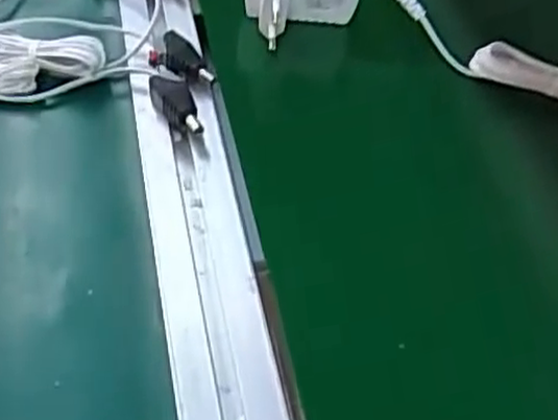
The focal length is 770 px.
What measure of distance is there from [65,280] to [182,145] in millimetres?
97

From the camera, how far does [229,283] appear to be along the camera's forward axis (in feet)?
1.046

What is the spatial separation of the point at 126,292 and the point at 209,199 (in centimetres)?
6.3

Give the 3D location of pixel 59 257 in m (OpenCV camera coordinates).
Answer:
(-0.092, 0.020, 0.314)

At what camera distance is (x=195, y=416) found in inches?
11.35

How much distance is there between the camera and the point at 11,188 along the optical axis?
331mm

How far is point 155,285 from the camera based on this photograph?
12.57 inches

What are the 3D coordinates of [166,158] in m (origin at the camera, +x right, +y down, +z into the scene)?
(-0.053, -0.024, 0.359)

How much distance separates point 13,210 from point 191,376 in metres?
0.107

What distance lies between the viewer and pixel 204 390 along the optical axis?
29.5 centimetres

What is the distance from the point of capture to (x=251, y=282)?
31.8cm

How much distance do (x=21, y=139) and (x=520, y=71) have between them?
0.252m

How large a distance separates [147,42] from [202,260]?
5.04 inches

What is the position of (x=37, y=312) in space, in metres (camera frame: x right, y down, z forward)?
(-0.098, 0.042, 0.304)

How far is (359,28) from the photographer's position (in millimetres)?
439

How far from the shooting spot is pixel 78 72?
372 mm

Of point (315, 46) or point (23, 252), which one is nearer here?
point (23, 252)

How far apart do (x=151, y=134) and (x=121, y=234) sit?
0.201 feet

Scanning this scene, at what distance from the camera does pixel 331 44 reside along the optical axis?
0.446 metres
